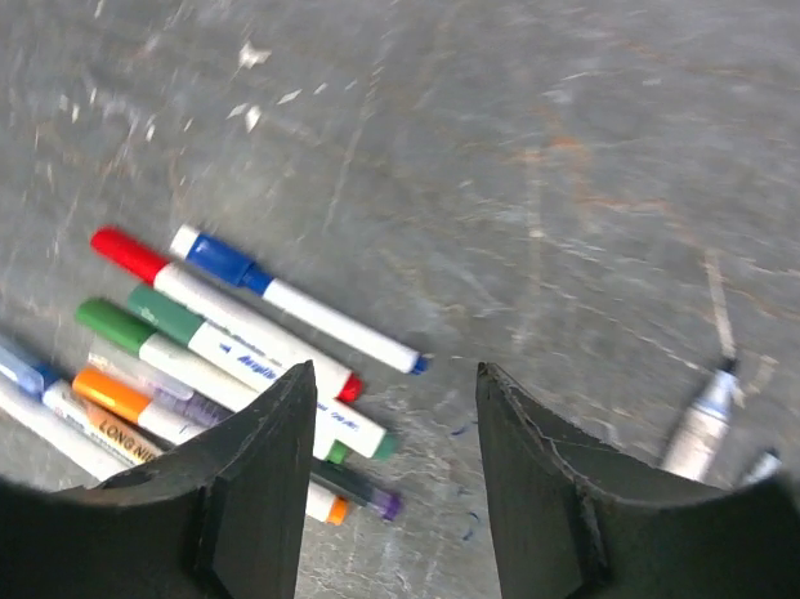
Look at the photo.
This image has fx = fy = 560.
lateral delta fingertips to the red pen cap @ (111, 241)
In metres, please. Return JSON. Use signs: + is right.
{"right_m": -0.115}
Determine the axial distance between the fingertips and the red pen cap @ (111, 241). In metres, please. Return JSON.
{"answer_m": 0.080}
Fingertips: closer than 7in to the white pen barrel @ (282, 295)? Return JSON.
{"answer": true}
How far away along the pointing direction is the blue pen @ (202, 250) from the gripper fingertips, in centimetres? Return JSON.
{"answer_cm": 7.7}
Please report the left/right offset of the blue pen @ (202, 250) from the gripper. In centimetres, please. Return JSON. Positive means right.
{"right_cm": -7.8}
